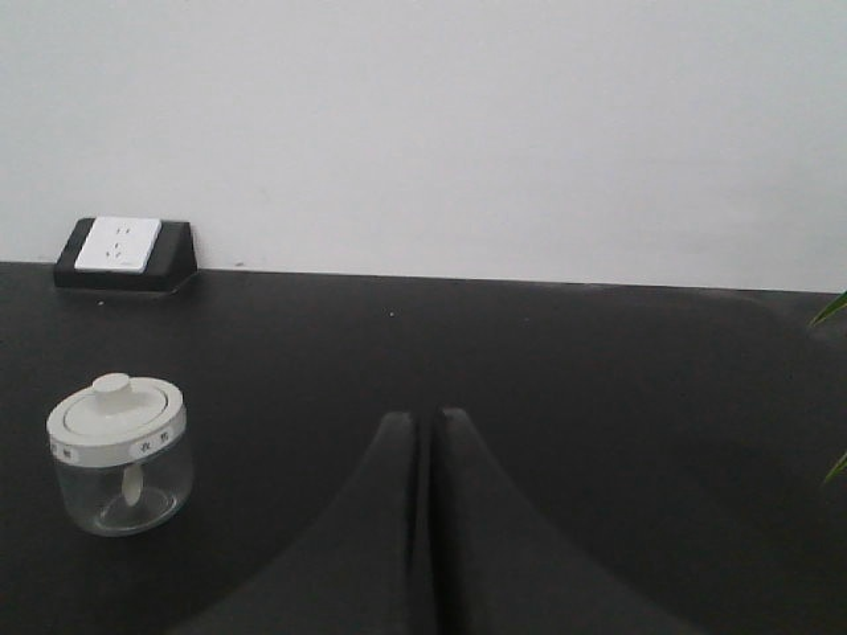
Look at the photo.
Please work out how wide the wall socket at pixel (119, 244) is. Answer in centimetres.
9 cm

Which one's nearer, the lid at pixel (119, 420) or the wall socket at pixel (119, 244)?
the lid

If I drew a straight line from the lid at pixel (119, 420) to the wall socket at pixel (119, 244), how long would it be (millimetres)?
486 mm

